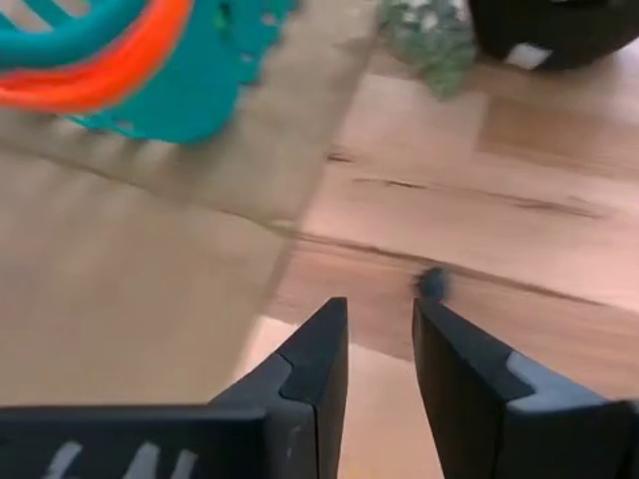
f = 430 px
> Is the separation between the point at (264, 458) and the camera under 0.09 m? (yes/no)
Yes.
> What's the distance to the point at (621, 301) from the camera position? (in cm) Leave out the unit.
16.8
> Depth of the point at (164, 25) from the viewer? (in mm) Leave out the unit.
135
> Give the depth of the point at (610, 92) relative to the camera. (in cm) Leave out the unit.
19.5
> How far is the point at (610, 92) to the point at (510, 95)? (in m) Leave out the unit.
0.046
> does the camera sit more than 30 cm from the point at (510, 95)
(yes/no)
No.
